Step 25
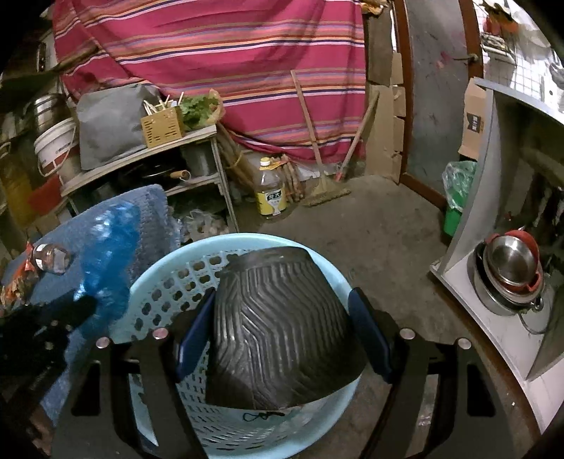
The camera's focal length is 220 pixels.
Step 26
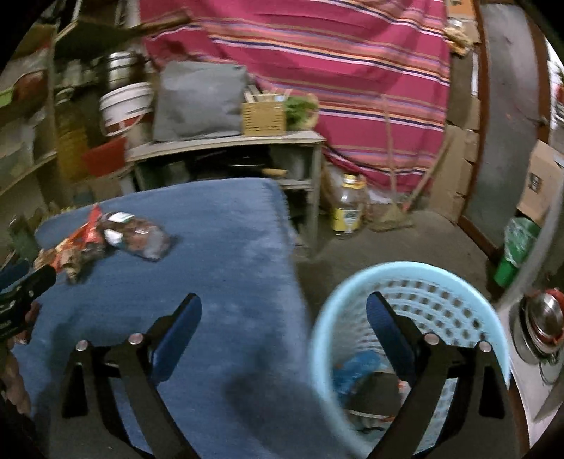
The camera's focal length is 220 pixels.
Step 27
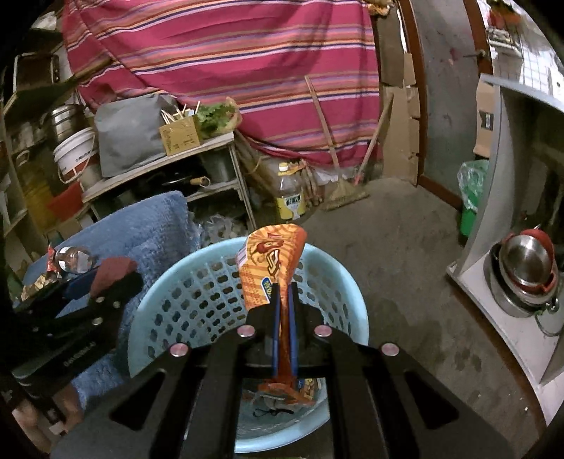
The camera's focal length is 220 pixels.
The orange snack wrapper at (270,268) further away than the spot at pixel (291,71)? No
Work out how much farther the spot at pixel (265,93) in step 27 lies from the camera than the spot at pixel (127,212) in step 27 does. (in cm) 58.6
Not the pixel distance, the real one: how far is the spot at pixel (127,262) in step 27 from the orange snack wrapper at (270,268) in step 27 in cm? 12.4
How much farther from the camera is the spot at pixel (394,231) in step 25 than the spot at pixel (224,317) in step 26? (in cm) 81.5
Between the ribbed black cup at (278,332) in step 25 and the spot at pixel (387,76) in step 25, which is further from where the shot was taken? spot at pixel (387,76) in step 25
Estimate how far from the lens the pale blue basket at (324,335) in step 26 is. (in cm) 17.3
